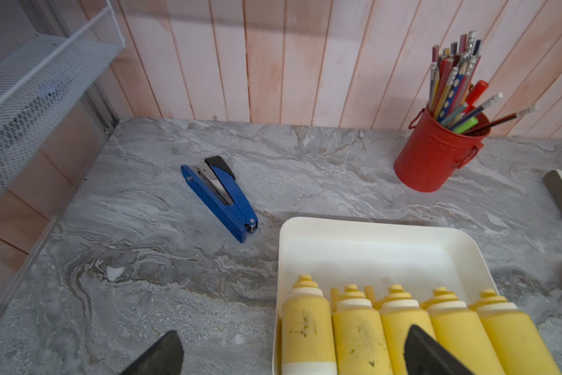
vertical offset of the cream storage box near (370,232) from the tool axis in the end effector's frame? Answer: 3.5 in down
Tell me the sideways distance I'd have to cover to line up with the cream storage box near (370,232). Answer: 4.3 in right
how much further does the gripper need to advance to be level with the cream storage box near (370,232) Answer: 8.3 in
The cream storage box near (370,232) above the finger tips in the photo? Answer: yes
